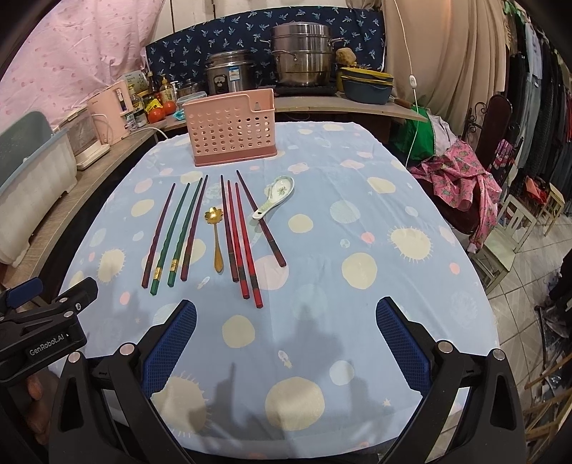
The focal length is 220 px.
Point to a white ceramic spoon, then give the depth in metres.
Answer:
(275, 196), 0.349 metres

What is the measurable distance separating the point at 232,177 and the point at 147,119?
0.855 meters

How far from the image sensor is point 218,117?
37.8 centimetres

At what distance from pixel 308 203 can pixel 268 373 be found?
244mm

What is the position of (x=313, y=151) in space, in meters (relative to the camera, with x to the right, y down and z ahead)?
(0.057, -0.195, 0.462)

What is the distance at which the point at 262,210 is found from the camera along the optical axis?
31.8 centimetres

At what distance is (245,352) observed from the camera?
19.2 centimetres

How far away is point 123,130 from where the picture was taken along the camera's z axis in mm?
624

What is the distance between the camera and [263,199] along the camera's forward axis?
0.348 metres

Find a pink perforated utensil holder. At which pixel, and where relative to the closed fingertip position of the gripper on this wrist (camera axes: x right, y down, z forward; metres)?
[234,127], offset (-0.107, -0.262, 0.268)

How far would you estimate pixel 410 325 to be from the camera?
80 millimetres

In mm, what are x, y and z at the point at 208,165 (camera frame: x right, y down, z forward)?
(-172, -164, 446)

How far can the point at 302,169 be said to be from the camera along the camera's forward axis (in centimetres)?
40.5

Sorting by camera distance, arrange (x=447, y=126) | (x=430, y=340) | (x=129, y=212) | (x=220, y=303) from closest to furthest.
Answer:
(x=430, y=340), (x=220, y=303), (x=129, y=212), (x=447, y=126)

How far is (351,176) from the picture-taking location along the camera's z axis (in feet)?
1.266

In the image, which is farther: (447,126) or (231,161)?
(447,126)

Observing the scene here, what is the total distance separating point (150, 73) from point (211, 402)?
1467 mm

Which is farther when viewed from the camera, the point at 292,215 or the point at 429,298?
the point at 292,215

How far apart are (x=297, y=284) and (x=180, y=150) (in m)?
0.504

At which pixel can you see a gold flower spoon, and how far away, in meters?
(215,236), 0.300 meters
